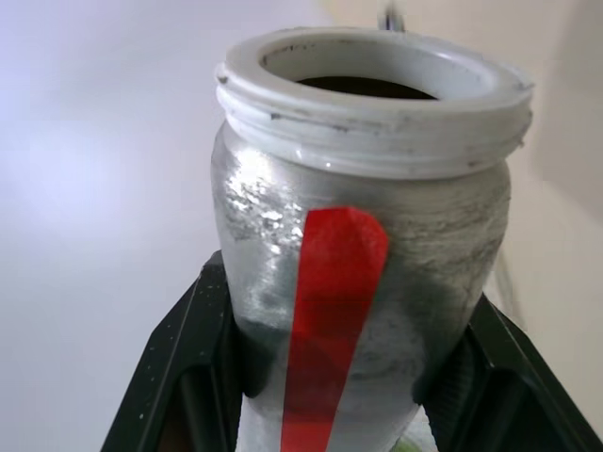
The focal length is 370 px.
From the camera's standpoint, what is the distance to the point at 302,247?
5.3 centimetres

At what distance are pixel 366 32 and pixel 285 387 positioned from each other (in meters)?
0.061

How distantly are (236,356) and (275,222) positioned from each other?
0.029 meters

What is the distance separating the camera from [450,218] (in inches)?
2.09

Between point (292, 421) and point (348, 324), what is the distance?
28mm

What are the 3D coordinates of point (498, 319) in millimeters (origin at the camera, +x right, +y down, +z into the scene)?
(36, 17, 67)

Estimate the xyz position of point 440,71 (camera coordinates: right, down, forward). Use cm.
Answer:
(2.3, -2.6, 6.1)

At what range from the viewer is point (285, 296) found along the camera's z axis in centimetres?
5.6

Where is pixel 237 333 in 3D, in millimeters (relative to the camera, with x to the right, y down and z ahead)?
(-12, 19, 67)

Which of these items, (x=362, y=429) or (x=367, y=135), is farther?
(x=362, y=429)

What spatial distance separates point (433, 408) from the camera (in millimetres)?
74

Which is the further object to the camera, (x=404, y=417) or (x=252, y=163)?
(x=404, y=417)

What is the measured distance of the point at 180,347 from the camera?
60 millimetres

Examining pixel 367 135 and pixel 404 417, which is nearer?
pixel 367 135

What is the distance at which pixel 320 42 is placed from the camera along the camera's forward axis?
0.060 m

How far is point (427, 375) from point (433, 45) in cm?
5.7

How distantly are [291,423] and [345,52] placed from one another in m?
0.068

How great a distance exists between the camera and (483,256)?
0.057m

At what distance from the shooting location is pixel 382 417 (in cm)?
7.0

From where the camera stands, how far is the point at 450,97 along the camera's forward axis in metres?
0.061
